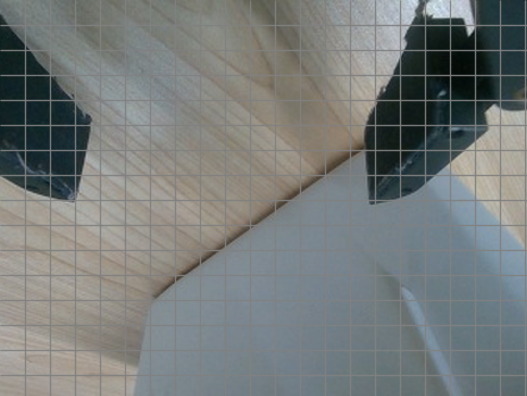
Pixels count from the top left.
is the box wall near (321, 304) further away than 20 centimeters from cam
no
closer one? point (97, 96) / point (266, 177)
point (97, 96)
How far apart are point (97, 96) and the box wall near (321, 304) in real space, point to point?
10.0 centimeters
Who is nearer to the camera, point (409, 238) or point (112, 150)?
point (409, 238)
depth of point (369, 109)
13.5 centimeters
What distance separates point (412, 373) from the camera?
8.5 centimeters
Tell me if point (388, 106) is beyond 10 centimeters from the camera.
no
